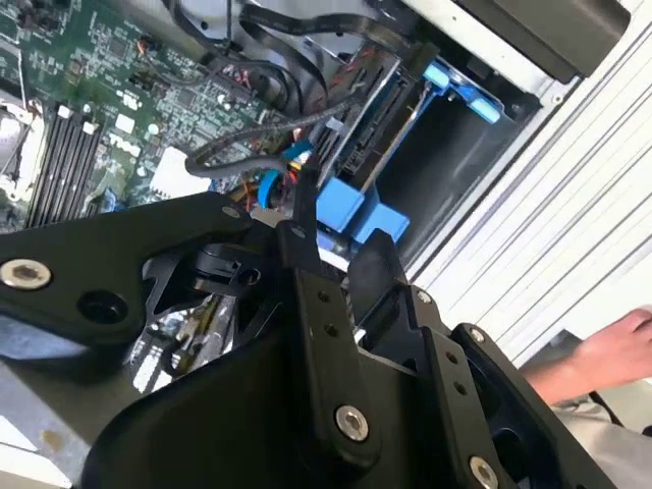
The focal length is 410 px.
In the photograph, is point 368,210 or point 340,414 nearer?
point 340,414

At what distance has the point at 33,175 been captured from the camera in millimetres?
359

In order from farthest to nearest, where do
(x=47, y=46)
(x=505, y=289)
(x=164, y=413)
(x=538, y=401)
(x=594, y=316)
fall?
(x=594, y=316) > (x=505, y=289) > (x=47, y=46) > (x=538, y=401) > (x=164, y=413)

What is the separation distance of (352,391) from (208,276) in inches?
1.98

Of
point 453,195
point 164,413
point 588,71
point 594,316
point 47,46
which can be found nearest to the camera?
point 164,413

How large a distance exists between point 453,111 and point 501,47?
10.9 cm

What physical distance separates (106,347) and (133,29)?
321 mm

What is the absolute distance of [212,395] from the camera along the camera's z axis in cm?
6.7

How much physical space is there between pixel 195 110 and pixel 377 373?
301 mm

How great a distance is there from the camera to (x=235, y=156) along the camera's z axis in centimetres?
34.9

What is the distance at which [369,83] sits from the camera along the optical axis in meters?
0.218

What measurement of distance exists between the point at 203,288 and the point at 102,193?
0.320 m

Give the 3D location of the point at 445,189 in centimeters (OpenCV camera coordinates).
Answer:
(7.2, -3.1, 24.1)

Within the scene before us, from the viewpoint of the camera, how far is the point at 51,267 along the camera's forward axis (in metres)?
0.067

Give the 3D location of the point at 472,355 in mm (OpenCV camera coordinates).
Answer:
(41, 31, 111)

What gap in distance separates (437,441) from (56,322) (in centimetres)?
6.8

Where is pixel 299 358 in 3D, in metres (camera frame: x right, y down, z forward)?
(-0.005, 0.022, 0.076)

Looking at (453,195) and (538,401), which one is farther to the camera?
(453,195)

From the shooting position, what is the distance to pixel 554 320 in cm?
46.0

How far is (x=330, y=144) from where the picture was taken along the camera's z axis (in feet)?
0.796

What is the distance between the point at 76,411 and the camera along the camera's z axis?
0.199 feet

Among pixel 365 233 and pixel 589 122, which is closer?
pixel 365 233

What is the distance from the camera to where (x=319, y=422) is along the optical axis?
63 millimetres
